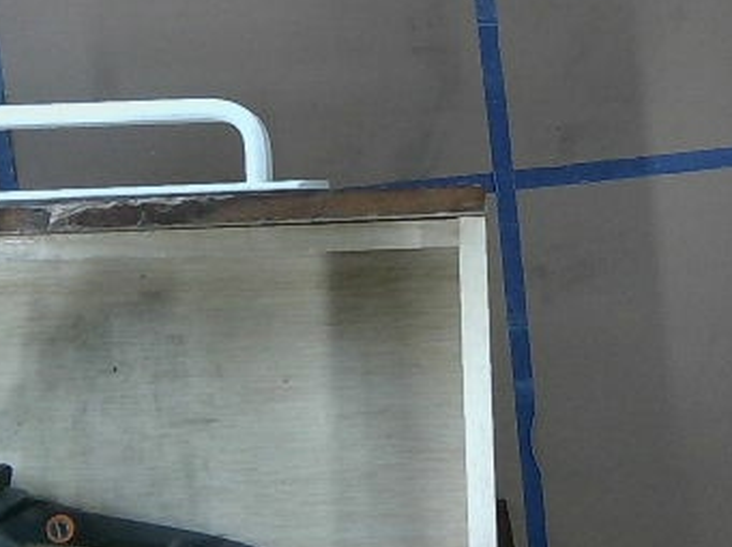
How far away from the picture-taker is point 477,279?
33.3 centimetres

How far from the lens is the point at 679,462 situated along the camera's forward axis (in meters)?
0.501

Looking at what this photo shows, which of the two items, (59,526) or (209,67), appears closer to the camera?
(59,526)

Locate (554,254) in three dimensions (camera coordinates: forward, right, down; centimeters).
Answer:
(48.7, 9.3, -0.9)

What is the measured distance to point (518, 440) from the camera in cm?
50.7

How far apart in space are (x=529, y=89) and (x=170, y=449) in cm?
23.2

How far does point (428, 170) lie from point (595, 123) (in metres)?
0.085

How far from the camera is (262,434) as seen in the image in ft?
1.271

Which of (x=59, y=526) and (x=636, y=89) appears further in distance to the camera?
(x=636, y=89)

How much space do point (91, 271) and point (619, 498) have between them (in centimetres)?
28.6

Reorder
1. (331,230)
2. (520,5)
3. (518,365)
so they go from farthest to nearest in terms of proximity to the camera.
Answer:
(518,365)
(520,5)
(331,230)

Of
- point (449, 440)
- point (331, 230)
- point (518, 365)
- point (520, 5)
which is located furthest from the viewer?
point (518, 365)

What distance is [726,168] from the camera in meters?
0.471

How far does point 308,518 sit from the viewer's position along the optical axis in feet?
1.275

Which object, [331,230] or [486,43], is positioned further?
[486,43]

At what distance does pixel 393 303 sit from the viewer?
37.9 centimetres

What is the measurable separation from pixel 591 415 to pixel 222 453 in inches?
7.91

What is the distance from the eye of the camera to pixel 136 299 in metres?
0.389

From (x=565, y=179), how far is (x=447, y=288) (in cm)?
13.2

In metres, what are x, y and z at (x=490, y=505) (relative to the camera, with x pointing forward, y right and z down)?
(0.344, 0.043, 0.079)

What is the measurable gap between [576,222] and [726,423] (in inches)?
5.07

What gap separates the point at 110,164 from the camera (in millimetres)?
499

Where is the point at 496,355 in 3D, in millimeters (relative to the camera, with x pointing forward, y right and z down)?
(499, 66, 41)
